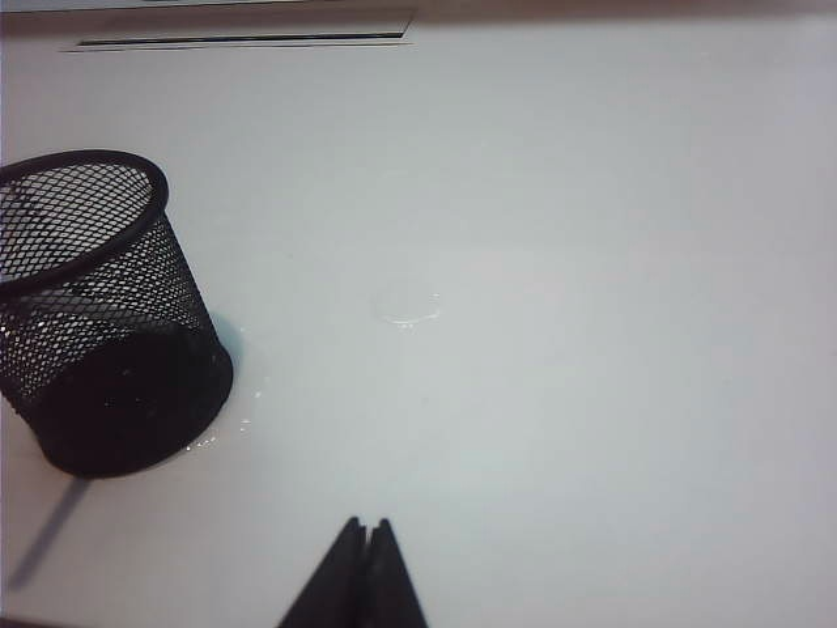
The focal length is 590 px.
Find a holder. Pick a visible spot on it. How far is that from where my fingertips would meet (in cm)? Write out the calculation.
Where the fingertips would meet: pixel (370, 543), depth ≈ 9.6 cm
Holder: pixel (107, 327), depth ≈ 20.5 cm
Forward = object depth − fingertip depth = 20.5 − 9.6 = 10.9 cm
Right of the fingertips ≈ -10.0 cm
Down from the fingertips ≈ -3.2 cm
Total distance = √(forward² + right² + down²) = √(10.9² + (-10.0)² + (-3.2)²) = 15.1 cm
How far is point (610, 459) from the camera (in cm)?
22.9
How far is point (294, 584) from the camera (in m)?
0.203
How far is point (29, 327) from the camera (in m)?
0.192
